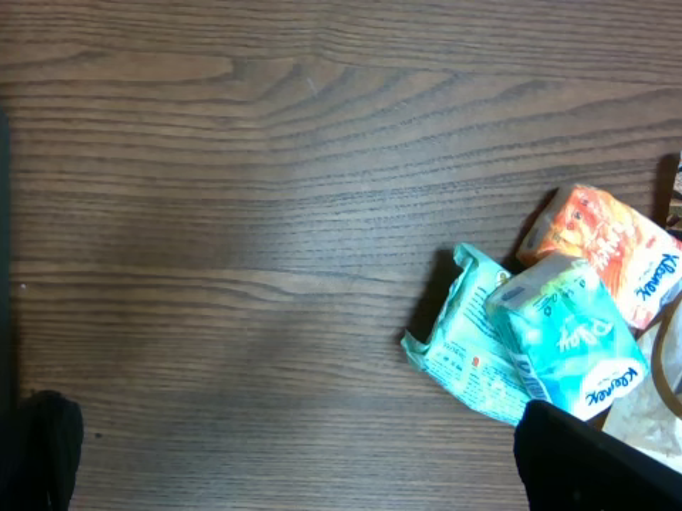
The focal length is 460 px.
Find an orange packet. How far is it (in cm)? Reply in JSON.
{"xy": [587, 226], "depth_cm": 25.1}
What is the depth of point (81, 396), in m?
0.263
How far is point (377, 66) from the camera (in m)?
0.270
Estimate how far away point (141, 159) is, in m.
0.264
